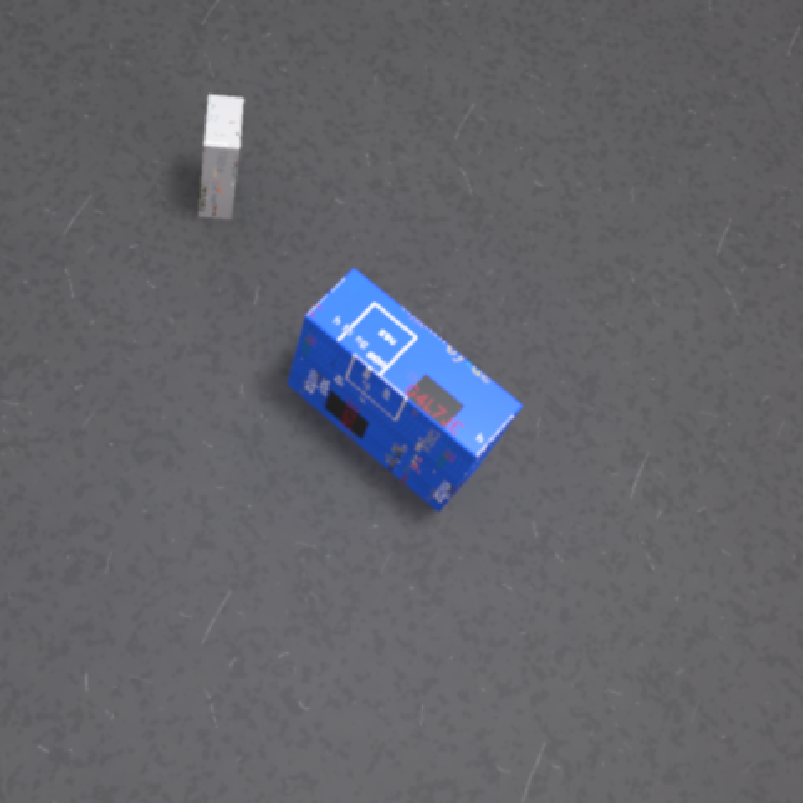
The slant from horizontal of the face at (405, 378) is 0°.
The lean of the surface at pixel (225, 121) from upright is 90°.
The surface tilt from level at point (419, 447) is 90°.
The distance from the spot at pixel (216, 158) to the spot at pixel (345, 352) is 13.5 cm.
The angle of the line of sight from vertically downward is 26°.
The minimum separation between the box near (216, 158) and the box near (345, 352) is 9.2 cm.
